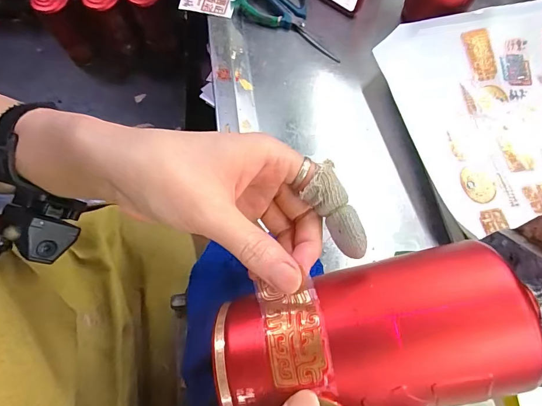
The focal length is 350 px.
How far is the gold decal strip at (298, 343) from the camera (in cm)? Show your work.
Edge pixels: (305, 280), (326, 392)
Actual size ≈ 6.1 cm
Size in the image = √((326 − 305)² + (392 − 280)²) = 114 px
Distance = focal length × actual size ÷ size in the image = 350 × 6.1 ÷ 114 = 18.7 cm
